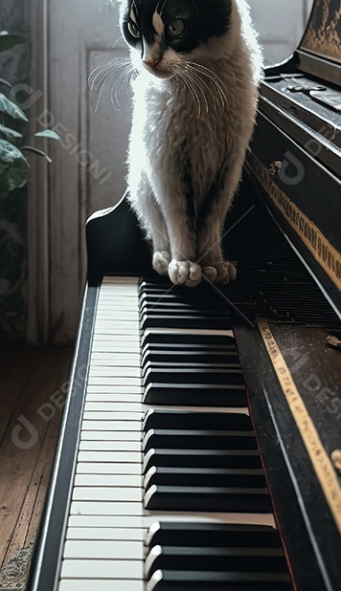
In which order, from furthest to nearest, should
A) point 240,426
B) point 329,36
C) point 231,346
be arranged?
point 329,36
point 231,346
point 240,426

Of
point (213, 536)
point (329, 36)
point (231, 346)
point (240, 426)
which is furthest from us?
point (329, 36)

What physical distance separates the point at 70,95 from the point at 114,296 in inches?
87.2

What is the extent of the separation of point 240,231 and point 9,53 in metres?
2.25

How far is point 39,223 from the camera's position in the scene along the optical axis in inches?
160

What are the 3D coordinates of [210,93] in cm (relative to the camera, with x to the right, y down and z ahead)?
(8, -43, 174)

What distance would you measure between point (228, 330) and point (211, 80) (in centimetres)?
53

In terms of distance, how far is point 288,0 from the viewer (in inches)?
150

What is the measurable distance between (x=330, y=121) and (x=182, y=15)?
1.66 ft

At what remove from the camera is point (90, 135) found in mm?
3959

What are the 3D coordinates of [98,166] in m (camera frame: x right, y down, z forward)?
(-0.35, -0.63, 3.99)

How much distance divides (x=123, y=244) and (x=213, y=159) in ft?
1.35

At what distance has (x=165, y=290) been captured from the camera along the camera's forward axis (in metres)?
1.92

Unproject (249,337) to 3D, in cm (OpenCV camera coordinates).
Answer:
(15, 8, 155)

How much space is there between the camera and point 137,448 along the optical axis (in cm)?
128

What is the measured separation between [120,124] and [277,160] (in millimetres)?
2384

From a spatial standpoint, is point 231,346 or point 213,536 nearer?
point 213,536

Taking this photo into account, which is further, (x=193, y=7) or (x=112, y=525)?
(x=193, y=7)

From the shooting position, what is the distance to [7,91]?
12.9ft

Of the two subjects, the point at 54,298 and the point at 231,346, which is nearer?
the point at 231,346

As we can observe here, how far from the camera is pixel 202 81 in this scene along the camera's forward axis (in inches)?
67.4

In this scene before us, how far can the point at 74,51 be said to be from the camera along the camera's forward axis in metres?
3.88

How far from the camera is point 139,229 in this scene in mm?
2100
